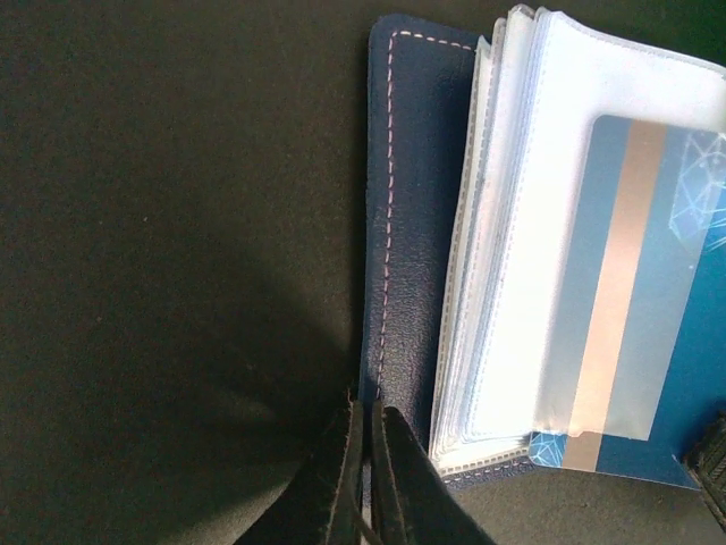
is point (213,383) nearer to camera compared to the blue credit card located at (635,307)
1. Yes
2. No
1.

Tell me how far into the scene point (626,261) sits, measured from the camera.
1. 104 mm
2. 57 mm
1.

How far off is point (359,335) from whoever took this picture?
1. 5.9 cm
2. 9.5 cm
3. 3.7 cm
2.

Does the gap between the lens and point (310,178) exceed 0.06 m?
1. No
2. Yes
2.

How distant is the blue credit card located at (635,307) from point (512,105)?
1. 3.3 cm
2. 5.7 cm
2.

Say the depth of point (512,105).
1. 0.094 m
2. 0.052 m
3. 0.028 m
1.

